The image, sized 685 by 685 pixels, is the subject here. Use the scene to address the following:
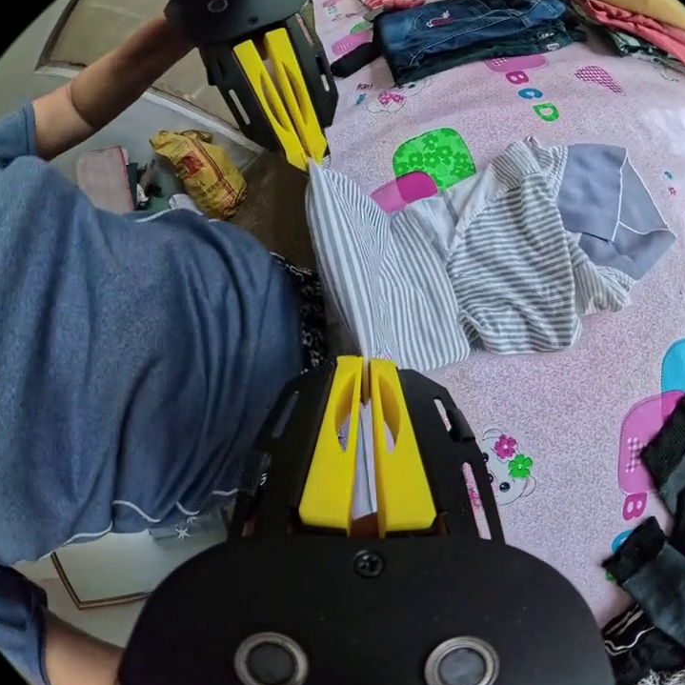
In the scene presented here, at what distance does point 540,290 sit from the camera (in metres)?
0.285

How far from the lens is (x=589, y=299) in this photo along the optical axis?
245 mm

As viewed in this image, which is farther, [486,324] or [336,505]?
[486,324]

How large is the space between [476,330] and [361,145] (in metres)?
0.414

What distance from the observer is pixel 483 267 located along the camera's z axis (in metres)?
0.328

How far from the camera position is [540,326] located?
0.284 m

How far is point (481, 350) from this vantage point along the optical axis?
13.00 inches

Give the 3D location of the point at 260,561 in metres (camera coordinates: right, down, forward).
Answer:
(-0.018, 0.044, 0.043)

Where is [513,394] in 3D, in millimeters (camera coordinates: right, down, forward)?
(225, 68, 306)

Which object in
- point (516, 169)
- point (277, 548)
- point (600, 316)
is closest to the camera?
point (277, 548)

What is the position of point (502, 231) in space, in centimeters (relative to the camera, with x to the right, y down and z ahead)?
(21.9, -15.8, 31.4)

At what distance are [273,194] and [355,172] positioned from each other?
61.73 inches

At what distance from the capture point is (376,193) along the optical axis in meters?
0.427

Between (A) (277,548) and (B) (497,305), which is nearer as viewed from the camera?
(A) (277,548)

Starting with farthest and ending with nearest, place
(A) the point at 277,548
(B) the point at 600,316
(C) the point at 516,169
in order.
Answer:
(C) the point at 516,169 > (B) the point at 600,316 > (A) the point at 277,548

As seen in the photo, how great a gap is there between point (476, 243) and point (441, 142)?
0.201m

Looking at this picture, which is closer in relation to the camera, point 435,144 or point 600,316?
point 600,316

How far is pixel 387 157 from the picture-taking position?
1.360ft

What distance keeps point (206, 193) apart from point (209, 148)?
0.362 m

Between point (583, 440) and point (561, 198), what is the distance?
33.2 centimetres

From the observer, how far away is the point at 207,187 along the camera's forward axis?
1.747 metres

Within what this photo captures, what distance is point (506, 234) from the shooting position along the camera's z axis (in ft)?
1.023

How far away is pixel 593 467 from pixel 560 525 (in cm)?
9.9
